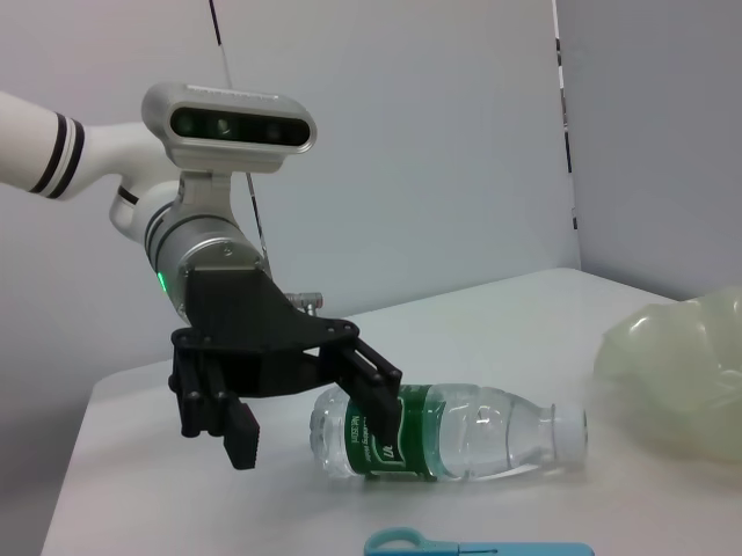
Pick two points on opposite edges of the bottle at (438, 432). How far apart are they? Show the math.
Actual size ≈ 17.8 cm
Edge pixels: (311, 432), (586, 432)
Size in pixels = 586 − 311 = 275 px
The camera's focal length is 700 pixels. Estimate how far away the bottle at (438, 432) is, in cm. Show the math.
Distance = focal length × actual size / size in pixels = 700 × 17.8 / 275 = 45.3 cm
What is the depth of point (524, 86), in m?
0.872
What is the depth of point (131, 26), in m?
0.761
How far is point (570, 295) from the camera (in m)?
0.809
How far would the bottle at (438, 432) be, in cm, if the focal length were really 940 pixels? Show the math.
Distance = focal length × actual size / size in pixels = 940 × 17.8 / 275 = 60.8 cm
